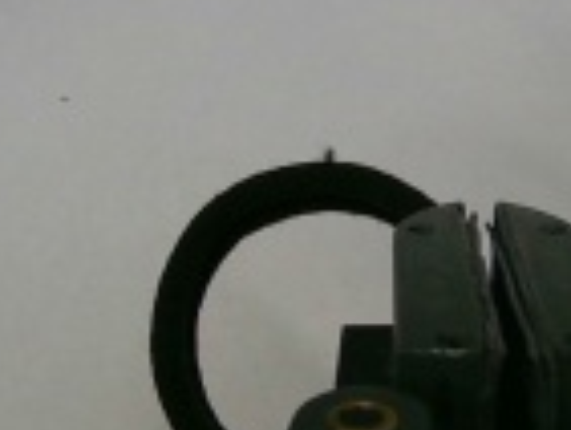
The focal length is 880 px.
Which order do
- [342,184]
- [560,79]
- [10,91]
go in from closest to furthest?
[342,184] < [560,79] < [10,91]

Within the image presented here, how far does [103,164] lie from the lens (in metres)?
0.23

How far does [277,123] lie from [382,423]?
0.544 feet

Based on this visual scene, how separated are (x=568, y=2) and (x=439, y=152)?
5.9cm

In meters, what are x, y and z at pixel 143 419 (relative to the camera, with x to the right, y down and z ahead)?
(-0.030, 0.045, 0.197)

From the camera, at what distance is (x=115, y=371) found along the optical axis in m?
0.20

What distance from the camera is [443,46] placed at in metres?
0.23

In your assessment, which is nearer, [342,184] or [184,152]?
[342,184]

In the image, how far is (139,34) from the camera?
0.26 meters

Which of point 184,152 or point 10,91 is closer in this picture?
point 184,152

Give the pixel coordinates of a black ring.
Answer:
(220, 273)

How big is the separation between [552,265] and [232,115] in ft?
0.51

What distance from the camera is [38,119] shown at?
0.25 meters

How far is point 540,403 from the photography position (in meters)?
0.07

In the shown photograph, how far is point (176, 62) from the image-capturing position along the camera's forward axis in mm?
248

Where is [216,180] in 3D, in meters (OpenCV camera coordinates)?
(-0.016, -0.009, 0.225)

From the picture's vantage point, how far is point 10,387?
209 millimetres
